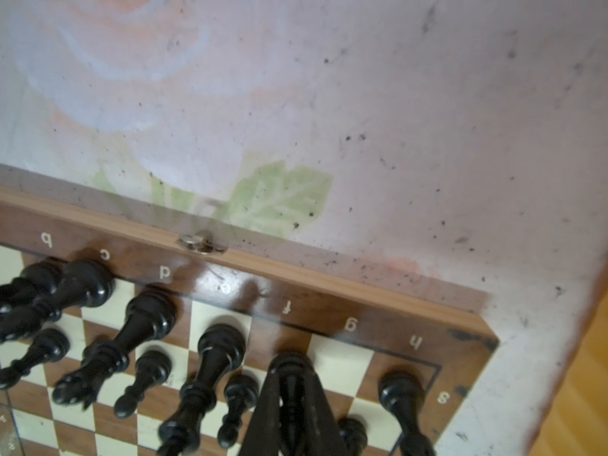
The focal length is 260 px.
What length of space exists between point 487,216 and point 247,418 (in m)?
0.13

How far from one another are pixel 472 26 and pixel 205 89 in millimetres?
87

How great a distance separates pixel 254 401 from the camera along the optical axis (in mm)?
109

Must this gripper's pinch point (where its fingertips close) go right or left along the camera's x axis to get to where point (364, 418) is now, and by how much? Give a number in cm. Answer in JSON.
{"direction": "right", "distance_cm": 3.3}

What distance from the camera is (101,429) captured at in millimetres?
133

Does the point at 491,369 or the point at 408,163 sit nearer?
the point at 408,163

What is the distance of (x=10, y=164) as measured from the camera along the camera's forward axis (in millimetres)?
107

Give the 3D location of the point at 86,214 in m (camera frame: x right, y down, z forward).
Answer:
(-0.093, -0.006, 0.105)

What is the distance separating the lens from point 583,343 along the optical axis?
0.338ft

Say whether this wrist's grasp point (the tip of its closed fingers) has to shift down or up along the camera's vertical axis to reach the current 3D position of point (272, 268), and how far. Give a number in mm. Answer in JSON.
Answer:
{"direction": "up", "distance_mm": 39}

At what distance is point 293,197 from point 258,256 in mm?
28

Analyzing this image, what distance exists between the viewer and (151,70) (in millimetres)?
92

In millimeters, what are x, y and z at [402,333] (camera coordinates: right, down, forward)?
(38, 38, 99)

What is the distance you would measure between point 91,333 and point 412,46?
168 millimetres

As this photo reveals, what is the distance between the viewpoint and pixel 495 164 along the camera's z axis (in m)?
0.09

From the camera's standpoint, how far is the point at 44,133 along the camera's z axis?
102 millimetres

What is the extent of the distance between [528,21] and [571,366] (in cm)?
12.1

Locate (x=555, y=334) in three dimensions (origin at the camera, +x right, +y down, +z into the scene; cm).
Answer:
(10.5, 4.2, 11.0)

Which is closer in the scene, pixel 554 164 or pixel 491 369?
pixel 554 164

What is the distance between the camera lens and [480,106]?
0.09m

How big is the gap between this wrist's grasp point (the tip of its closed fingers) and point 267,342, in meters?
0.02

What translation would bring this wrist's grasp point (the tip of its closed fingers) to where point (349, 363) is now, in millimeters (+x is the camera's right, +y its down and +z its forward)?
(24, -2, 14)

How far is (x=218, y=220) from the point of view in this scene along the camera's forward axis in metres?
0.11

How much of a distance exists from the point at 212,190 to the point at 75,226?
0.06 meters

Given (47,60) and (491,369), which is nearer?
(47,60)
